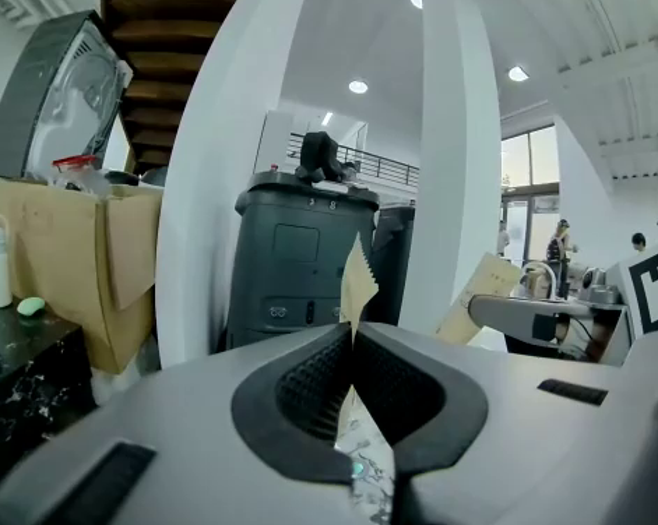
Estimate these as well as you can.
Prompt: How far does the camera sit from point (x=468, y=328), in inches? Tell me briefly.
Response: From where the picture was taken, point (x=468, y=328) is about 7.3 in away.

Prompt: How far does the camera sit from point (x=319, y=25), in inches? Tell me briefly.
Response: From where the picture was taken, point (x=319, y=25) is about 116.0 in away.

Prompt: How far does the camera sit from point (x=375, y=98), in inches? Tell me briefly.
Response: From where the picture was taken, point (x=375, y=98) is about 197.3 in away.

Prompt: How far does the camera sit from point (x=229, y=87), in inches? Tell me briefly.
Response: From where the picture was taken, point (x=229, y=87) is about 21.4 in away.

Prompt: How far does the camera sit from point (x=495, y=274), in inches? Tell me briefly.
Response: From where the picture was taken, point (x=495, y=274) is about 6.9 in away.

